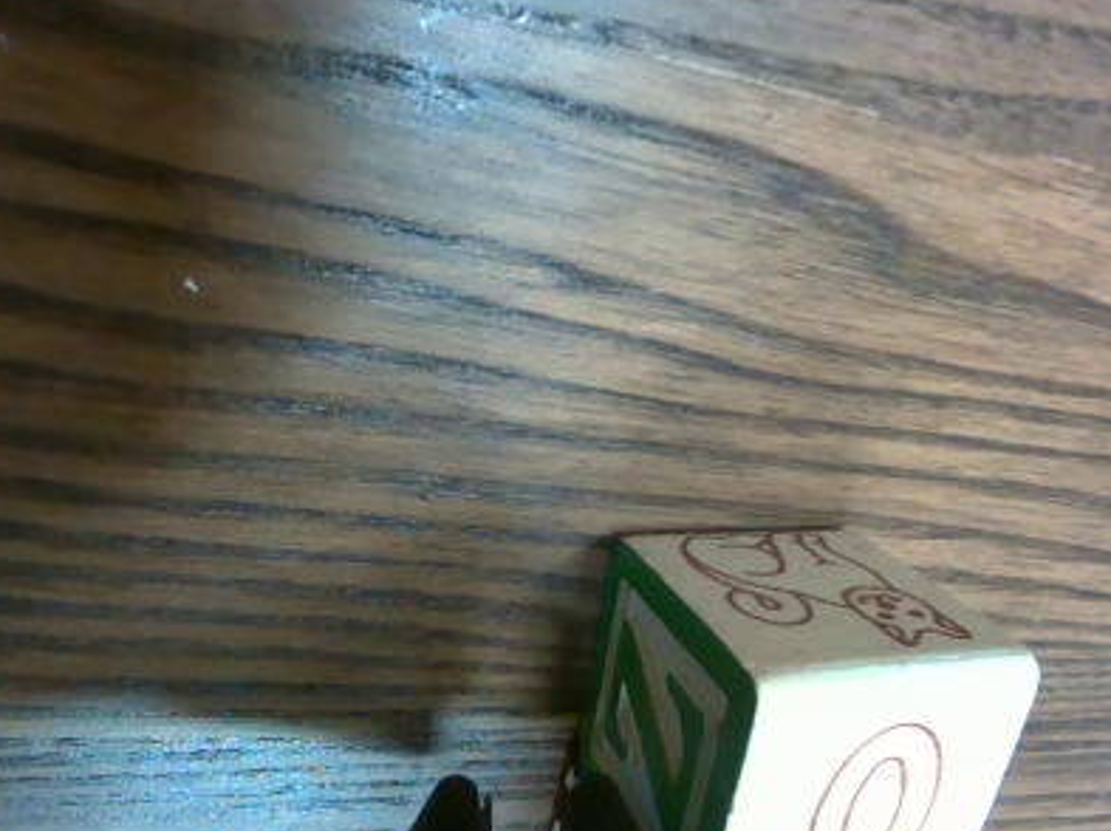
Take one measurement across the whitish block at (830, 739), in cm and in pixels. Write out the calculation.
Actual span ≈ 4.4 cm
Endpoints: (583, 739), (1016, 739)
Span in the image = 1016 - 583 = 433 px
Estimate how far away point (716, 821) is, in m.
0.08
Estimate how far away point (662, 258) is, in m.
0.09
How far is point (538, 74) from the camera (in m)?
0.08
